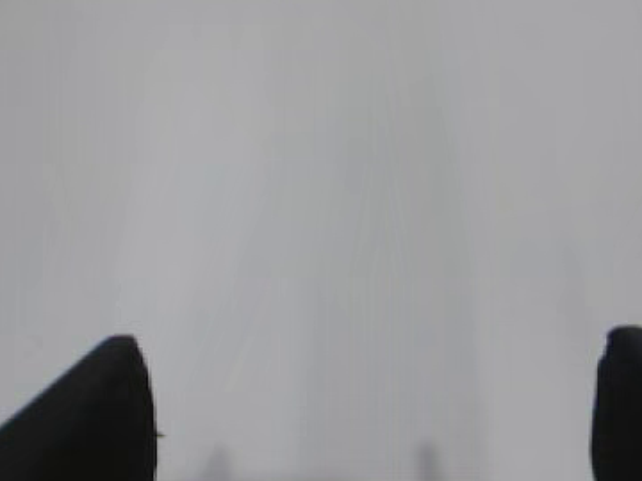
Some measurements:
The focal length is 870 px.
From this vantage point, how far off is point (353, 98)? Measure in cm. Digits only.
35.4

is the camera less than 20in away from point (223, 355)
Yes

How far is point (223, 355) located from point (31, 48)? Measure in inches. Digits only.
6.7

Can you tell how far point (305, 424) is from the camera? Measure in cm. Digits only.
27.7

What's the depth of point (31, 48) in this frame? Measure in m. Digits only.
0.378

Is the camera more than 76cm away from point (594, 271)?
No

